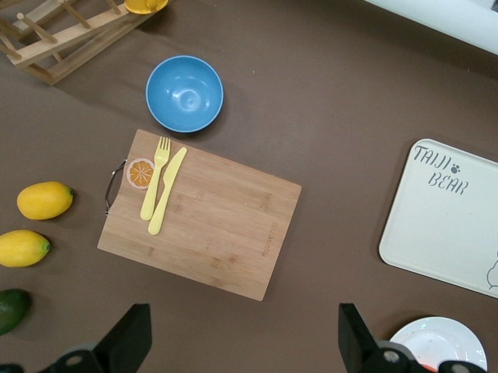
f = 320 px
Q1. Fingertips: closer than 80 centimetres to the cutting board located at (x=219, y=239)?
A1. Yes

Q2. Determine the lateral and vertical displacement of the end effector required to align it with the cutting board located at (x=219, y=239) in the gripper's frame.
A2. Left: 7.8 centimetres / down: 7.0 centimetres

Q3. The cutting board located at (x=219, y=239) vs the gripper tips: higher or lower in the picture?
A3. Higher

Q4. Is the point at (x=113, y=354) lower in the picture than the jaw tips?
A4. Yes

